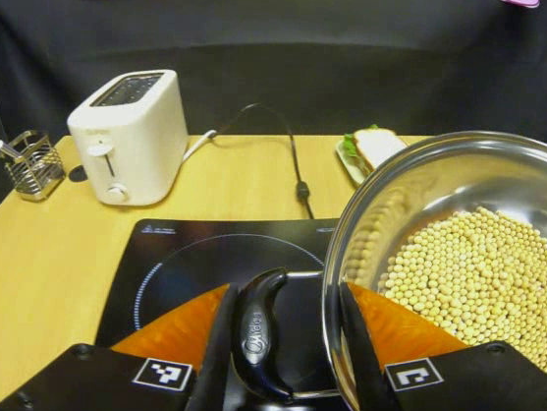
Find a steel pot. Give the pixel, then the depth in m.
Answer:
(448, 173), 0.218 m

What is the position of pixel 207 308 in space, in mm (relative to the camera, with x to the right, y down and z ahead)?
(-28, 50, 125)

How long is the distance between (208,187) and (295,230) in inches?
8.04

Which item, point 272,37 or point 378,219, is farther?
point 272,37

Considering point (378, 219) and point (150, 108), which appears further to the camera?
point (150, 108)

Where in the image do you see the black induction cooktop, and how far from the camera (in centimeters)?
[183,257], 32.6 centimeters

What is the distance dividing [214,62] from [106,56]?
25.0 cm

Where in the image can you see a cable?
(297, 163)

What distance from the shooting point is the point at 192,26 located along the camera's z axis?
20.91 inches

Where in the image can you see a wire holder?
(29, 165)

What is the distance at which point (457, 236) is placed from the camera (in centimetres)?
22.0

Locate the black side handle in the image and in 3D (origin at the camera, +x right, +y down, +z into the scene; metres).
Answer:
(259, 335), at (-0.006, 0.058, 0.112)

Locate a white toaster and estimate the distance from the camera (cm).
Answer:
(129, 134), 36.1 cm

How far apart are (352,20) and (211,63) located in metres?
0.32

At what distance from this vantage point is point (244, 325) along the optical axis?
11.6 centimetres

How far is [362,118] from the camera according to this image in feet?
2.29

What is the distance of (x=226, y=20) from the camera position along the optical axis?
530 mm

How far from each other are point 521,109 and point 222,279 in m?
0.87

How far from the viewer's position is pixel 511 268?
195 mm

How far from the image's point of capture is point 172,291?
29.1 cm

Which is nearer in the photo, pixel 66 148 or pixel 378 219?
pixel 378 219

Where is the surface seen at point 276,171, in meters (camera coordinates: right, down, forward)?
(0.005, -0.066, 0.543)

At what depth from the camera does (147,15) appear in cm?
49.7
